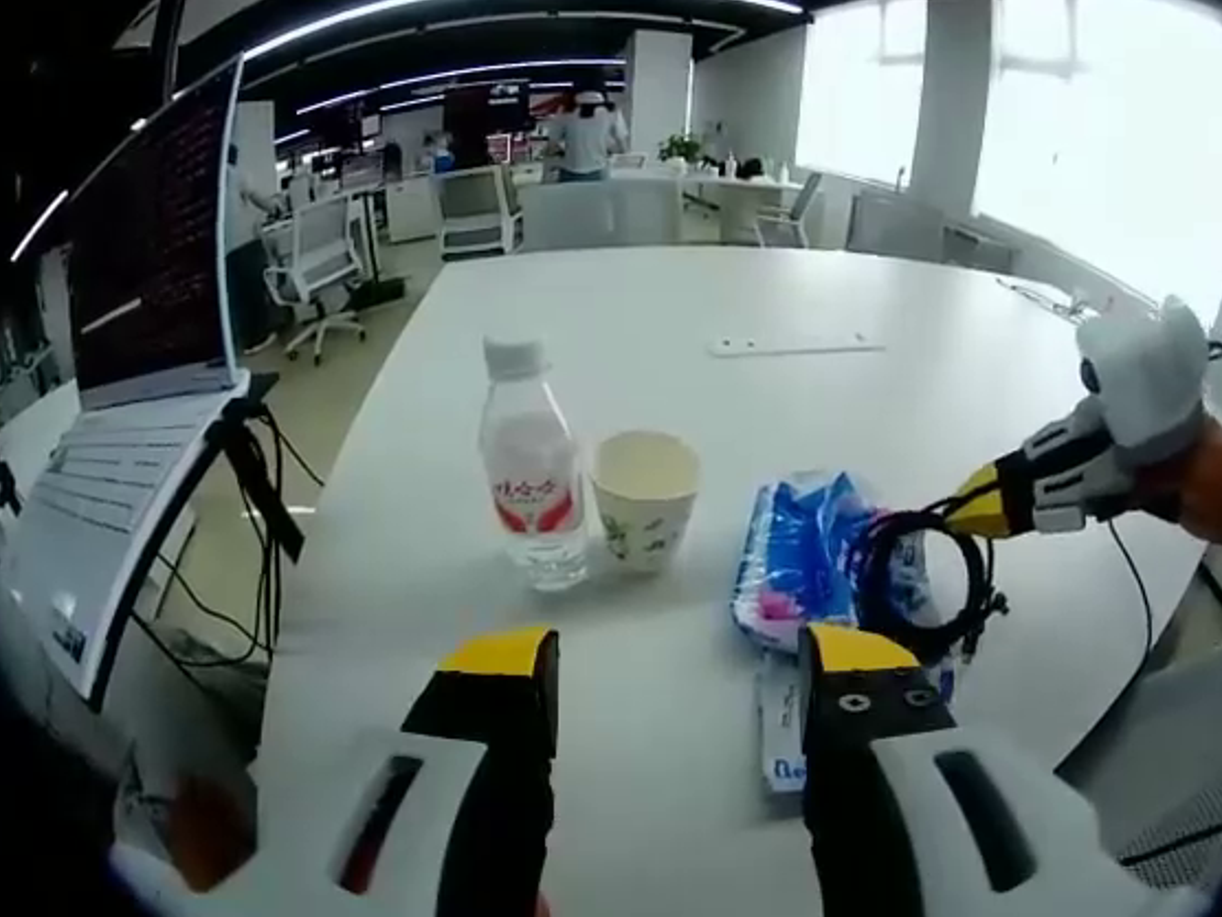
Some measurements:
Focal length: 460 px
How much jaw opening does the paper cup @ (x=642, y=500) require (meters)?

roughly 0.062 meters

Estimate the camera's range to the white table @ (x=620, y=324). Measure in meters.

roughly 0.666 meters

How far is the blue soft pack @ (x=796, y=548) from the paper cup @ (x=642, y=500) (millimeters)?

roughly 115 millimeters

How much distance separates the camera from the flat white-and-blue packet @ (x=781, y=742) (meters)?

roughly 0.206 meters

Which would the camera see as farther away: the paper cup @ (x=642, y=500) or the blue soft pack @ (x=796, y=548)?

the blue soft pack

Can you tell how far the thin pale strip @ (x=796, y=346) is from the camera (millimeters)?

roughly 639 millimeters

